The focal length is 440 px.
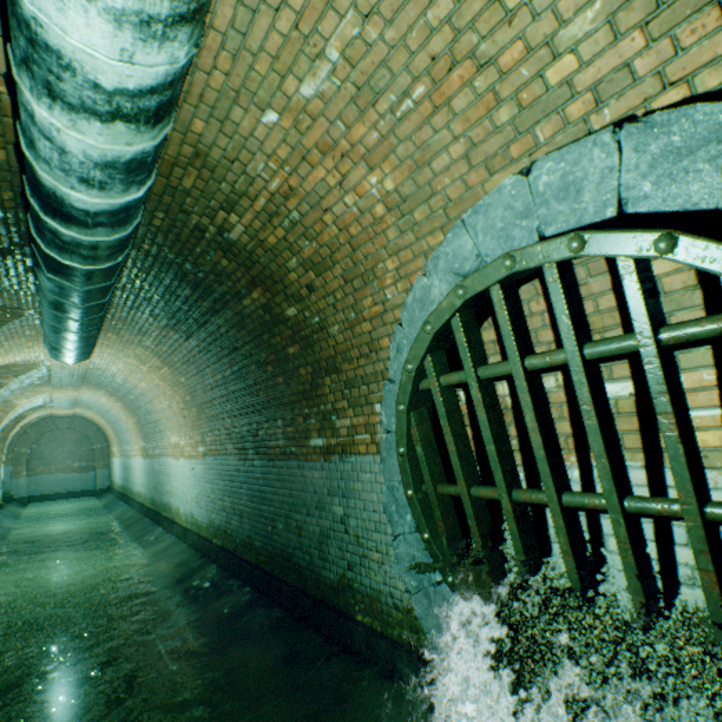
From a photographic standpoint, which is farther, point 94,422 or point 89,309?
point 94,422

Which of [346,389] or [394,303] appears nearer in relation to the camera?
[394,303]

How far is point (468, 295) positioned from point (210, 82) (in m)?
2.14

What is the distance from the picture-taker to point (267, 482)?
6225 mm

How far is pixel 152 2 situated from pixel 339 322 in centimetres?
298

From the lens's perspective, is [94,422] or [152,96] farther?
[94,422]

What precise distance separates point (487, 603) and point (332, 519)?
224 centimetres

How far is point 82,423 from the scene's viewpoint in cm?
2496

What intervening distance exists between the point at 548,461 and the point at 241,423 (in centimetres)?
563

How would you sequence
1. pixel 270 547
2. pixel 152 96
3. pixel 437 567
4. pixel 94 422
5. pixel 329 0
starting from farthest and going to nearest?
pixel 94 422, pixel 270 547, pixel 437 567, pixel 329 0, pixel 152 96

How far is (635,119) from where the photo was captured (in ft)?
6.75

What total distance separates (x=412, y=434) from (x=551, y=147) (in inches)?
71.6

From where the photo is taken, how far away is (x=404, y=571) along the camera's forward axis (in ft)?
10.8

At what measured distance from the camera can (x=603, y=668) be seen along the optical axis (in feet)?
7.21

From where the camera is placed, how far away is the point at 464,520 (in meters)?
3.22

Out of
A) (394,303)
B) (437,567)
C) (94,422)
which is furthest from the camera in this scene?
(94,422)

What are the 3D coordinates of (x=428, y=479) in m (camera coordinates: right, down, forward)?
(0.45, 0.81, 2.96)

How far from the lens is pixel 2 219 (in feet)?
13.8

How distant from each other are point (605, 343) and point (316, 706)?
379 centimetres

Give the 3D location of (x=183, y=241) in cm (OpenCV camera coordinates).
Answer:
(-189, -125, 476)

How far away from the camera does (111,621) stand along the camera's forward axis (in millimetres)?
6425

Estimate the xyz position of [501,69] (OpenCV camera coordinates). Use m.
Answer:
(0.68, -1.41, 2.27)

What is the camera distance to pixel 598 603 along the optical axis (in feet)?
7.43
